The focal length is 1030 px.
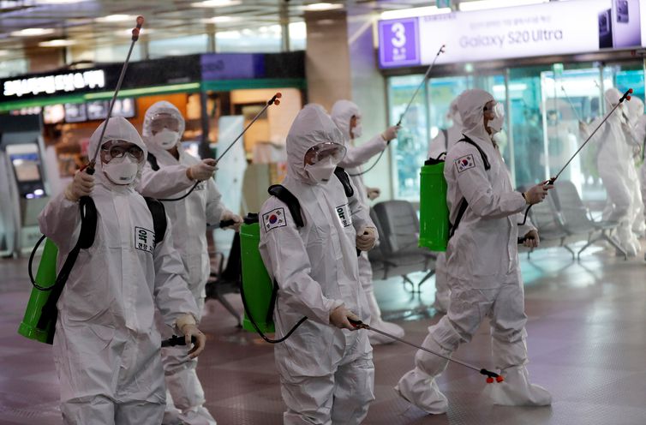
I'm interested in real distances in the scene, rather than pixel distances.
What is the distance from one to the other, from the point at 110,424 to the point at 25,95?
58.5 feet

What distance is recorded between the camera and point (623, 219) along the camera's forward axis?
12.9m

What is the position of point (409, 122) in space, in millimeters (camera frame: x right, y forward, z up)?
(1451, 17297, 1523)

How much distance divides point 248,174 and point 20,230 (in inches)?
171

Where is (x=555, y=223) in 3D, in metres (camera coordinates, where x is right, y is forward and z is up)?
(2.95, 13.02, -0.14)

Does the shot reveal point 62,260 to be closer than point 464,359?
Yes

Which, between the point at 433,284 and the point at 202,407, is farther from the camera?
the point at 433,284

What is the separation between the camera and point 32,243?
62.2 ft

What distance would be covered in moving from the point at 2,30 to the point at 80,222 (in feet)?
52.5

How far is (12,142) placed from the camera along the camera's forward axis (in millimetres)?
18719

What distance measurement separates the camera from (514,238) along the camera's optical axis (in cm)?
605

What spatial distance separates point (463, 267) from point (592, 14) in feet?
24.8

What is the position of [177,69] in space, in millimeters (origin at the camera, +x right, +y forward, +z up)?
(-2536, 17922, 2491)

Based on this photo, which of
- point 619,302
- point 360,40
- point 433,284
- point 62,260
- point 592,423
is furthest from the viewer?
point 360,40

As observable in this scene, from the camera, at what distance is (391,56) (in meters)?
16.6

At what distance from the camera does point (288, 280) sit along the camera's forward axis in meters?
4.29

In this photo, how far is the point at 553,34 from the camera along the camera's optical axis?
13.2m

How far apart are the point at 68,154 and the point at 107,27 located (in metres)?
3.55

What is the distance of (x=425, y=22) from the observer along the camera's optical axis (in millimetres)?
14891

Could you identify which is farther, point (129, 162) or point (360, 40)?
point (360, 40)

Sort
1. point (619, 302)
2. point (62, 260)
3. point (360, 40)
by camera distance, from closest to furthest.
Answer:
1. point (62, 260)
2. point (619, 302)
3. point (360, 40)

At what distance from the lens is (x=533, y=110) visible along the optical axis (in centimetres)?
1463

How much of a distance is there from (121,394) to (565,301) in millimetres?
7193
